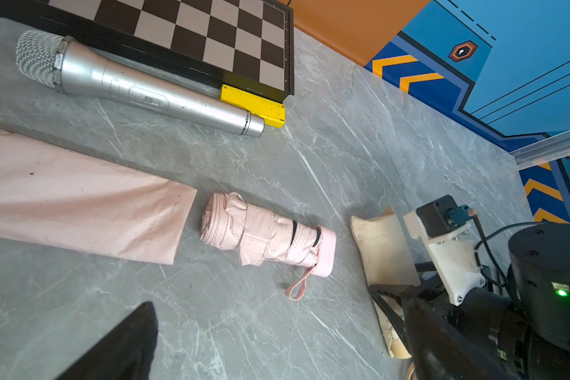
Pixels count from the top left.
**Question:** Scanning sideways across the image, starting from which edge, left or right, would the silver microphone turn up later?
**Answer:** right

**Question:** If the silver microphone were shoved to the right across the picture, would it head toward the middle or the edge?
**Answer:** the middle

